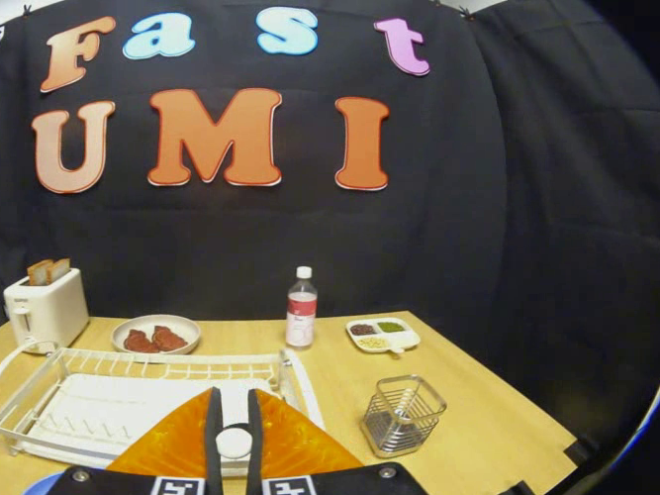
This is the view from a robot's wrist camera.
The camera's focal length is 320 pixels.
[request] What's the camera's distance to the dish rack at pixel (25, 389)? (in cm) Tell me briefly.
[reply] Its depth is about 23.9 cm.
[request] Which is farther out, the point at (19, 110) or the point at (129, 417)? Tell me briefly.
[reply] I think the point at (19, 110).
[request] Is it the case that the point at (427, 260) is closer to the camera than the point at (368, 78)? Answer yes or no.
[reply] No.
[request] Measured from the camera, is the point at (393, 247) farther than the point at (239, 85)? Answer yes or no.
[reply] Yes.
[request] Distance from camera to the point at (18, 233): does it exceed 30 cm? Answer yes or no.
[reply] Yes.
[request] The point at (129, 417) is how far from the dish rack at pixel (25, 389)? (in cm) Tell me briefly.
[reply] That's roughly 16.1 cm.
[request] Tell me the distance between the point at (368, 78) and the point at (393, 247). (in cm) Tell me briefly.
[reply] Somewhere around 57.1 cm.
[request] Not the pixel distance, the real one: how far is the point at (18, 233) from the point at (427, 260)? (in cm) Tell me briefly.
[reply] 128.3 cm
